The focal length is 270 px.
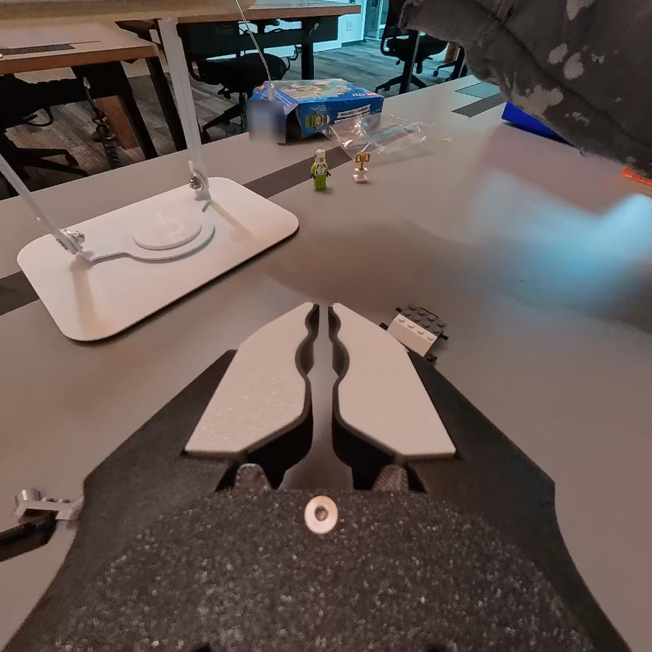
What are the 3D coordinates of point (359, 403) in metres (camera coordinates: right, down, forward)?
(0.009, 0.021, 0.076)

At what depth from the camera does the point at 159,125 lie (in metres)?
2.330

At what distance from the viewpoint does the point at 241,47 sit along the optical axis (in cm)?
137.2

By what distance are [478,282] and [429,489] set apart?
0.786ft

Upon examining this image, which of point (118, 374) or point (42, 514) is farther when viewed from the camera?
point (118, 374)

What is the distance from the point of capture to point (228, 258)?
0.256m

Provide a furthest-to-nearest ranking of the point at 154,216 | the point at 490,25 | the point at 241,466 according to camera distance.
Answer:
the point at 154,216 > the point at 490,25 > the point at 241,466

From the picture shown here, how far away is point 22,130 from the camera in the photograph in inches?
86.28

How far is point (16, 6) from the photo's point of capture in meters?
0.130

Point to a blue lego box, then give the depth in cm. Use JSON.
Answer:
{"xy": [317, 106], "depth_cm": 41.9}

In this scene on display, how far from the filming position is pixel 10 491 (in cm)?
14.3

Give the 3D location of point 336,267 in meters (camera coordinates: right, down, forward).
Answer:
(0.010, -0.056, 0.259)

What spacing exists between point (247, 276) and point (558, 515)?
26.2 cm

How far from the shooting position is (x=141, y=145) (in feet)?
4.977

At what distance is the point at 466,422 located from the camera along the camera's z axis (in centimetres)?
7.1

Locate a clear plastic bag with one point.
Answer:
(381, 130)

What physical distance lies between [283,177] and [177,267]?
0.665 feet

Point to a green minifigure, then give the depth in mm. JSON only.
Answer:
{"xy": [320, 170], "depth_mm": 332}

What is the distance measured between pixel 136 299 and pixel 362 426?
0.228m

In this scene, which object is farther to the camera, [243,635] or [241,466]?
[241,466]
